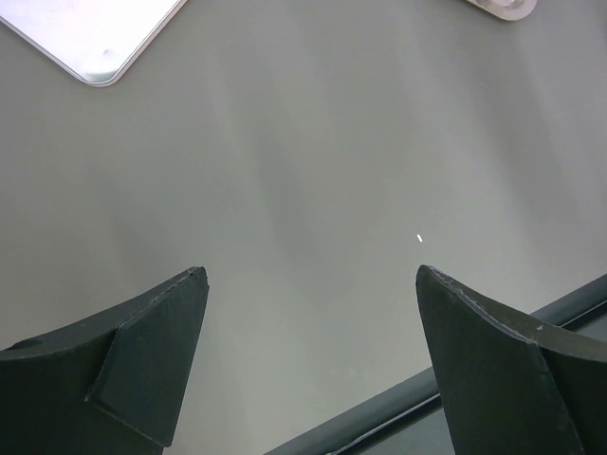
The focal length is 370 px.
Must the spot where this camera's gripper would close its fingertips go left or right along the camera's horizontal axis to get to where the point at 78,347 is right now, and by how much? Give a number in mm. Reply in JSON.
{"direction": "left", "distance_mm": 45}

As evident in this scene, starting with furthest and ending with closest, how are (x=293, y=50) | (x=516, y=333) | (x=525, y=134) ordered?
(x=525, y=134)
(x=293, y=50)
(x=516, y=333)

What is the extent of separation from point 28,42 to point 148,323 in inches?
11.44

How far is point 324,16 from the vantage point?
1.076 ft

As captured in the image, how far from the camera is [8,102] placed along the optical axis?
10.59 inches

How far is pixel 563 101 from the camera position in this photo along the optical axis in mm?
390

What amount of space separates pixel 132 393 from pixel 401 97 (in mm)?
330

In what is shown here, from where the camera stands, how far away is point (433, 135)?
353 millimetres

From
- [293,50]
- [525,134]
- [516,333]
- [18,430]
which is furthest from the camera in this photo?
[525,134]

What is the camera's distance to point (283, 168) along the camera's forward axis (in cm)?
31.7

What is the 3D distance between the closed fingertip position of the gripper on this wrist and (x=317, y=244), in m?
0.17

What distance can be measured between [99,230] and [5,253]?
0.212 feet

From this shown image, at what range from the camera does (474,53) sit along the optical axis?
365 millimetres

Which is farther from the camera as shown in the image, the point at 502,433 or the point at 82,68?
the point at 82,68

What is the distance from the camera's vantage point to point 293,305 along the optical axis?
0.32 m

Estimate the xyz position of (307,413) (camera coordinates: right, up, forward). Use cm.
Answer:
(-0.1, -16.2, 32.1)

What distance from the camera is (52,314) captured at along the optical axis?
274 mm

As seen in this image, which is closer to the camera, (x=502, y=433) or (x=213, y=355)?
(x=502, y=433)

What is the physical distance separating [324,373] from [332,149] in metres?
0.20

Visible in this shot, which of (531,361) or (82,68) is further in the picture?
(82,68)

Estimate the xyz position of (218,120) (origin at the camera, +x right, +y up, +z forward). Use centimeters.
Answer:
(-7.4, 8.9, 30.5)

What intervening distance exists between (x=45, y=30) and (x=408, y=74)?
0.30 m

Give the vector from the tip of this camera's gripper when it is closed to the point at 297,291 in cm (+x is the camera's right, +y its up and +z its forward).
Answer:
(-1.0, -3.5, 17.0)

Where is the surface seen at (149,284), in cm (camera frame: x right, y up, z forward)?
(-12.5, -4.5, 29.1)

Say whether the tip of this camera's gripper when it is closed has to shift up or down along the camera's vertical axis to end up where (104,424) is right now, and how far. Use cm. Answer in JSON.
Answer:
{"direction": "down", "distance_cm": 2.2}

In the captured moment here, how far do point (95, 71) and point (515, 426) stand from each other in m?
0.33

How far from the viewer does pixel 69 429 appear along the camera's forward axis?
0.07m
